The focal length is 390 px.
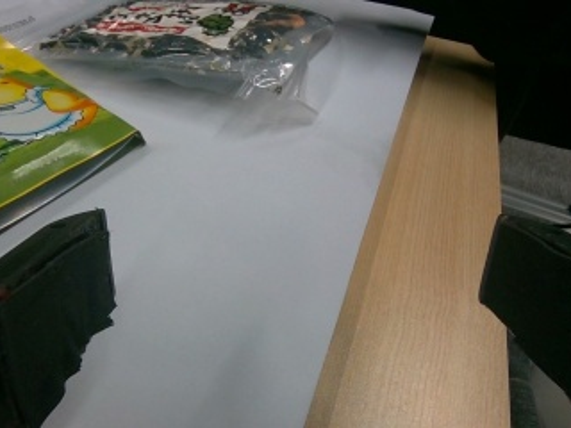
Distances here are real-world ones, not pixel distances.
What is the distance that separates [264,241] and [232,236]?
0.015 metres

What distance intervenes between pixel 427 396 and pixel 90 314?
0.448 feet

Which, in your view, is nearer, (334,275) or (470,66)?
(334,275)

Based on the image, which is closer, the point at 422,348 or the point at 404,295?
the point at 422,348

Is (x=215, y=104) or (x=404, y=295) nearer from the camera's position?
(x=404, y=295)

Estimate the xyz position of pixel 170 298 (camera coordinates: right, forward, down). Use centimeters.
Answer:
(-4.6, 15.2, 3.4)

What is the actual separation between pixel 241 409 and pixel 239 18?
10.75 inches

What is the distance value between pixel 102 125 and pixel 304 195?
4.46 inches

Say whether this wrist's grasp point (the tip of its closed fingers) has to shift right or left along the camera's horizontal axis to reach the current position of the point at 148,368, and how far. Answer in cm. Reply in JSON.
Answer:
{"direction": "left", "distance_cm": 5.0}

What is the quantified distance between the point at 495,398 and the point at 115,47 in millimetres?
300

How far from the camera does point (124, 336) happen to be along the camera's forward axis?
0.139 metres

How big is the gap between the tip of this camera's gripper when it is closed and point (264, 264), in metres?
0.061

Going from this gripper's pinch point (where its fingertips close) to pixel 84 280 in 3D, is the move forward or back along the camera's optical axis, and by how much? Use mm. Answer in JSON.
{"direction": "back", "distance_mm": 40}

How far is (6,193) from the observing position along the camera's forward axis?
15.9 cm

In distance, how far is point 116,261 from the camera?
0.161 metres

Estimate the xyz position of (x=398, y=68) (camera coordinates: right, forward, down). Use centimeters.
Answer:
(9.5, 33.2, -12.2)

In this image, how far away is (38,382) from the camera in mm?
60

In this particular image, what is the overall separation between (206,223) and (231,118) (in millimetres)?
93

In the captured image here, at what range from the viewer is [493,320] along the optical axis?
19.0cm

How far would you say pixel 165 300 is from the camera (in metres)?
0.152

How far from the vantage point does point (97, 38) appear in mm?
274

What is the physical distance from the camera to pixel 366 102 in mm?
284

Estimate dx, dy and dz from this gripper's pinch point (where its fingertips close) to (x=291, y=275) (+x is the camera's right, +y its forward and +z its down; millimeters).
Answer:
(0, 56, 19)

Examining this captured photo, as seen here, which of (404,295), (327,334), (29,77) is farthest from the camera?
(29,77)

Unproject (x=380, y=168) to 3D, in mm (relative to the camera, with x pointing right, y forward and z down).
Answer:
(55, 232, -27)

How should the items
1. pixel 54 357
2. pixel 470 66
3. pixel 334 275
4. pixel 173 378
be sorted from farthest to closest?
1. pixel 470 66
2. pixel 334 275
3. pixel 173 378
4. pixel 54 357

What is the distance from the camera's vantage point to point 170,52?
25.4 cm
